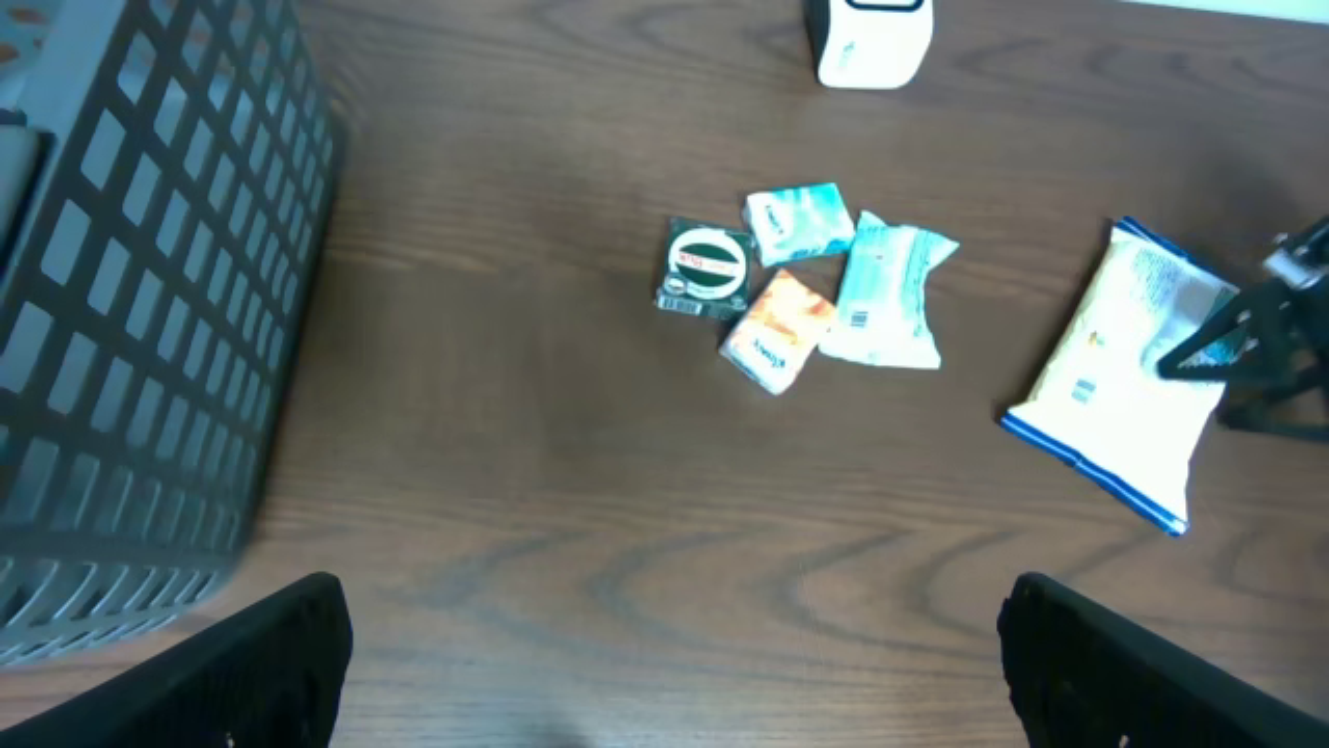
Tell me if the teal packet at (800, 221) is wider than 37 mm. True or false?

true

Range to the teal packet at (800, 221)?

~49.5 cm

